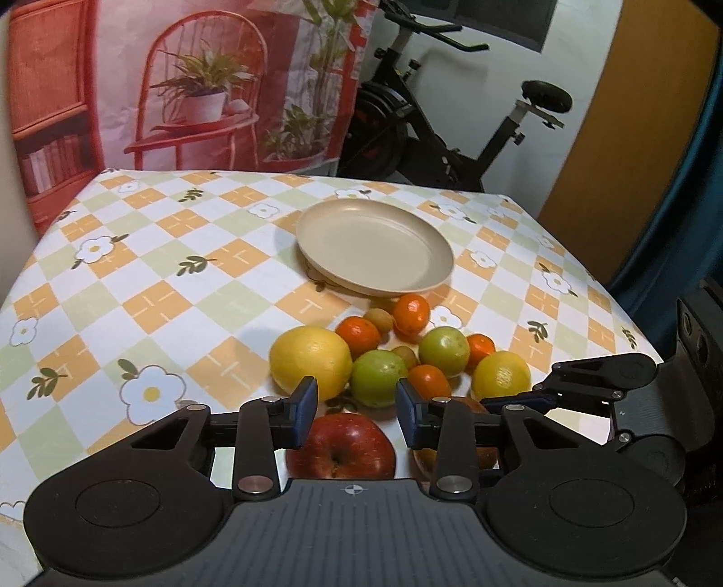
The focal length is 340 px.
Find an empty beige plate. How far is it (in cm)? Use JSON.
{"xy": [375, 246], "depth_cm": 42.2}
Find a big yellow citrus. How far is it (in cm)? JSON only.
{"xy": [311, 361], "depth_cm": 22.7}
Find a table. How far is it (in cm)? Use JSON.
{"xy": [158, 280], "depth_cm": 31.0}
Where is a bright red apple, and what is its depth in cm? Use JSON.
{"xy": [346, 447], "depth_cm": 17.8}
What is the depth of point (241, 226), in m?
0.407
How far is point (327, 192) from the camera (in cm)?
52.5
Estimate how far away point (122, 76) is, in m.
0.491
